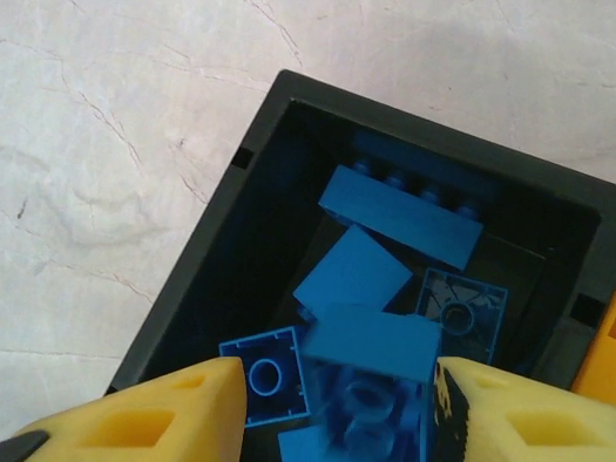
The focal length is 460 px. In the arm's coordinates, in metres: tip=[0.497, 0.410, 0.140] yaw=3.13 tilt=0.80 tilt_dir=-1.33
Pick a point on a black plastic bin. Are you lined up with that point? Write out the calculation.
Black plastic bin: at (202, 265)
Spot straight below the gripper: (403, 366)
Offset right in the image ≈ -0.054 m
Offset up in the image ≈ 0.033 m
Image right, in the arm's axes = (cos(yaw), sin(yaw)) = (cos(3.13), sin(3.13)) = (-1.000, 0.012)
Image up, in the arm's axes = (-sin(yaw), cos(yaw)) = (-0.012, -1.000)
Move = offset right × image right + offset up × image up = -0.054 × (-1.000, 0.012) + 0.033 × (-0.012, -1.000) = (0.054, -0.034) m
New position = tip + move = (0.497, 0.410) + (0.054, -0.034) = (0.551, 0.376) m
Length of the move = √(0.054² + (-0.034)²) = 0.064 m
Lined up (within 0.02 m)? 0.064 ≥ 0.02, so no
